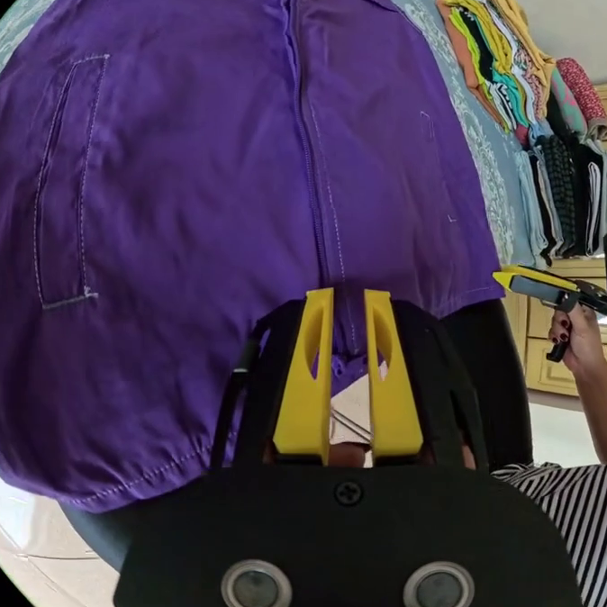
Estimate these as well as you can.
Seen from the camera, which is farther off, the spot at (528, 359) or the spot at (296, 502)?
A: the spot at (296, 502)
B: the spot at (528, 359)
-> B
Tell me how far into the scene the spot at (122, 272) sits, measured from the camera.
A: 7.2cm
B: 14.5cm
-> B
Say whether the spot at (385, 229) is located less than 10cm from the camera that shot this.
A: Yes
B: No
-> B
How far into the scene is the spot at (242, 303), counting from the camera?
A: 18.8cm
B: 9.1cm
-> A
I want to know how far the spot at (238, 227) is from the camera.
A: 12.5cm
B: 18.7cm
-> B
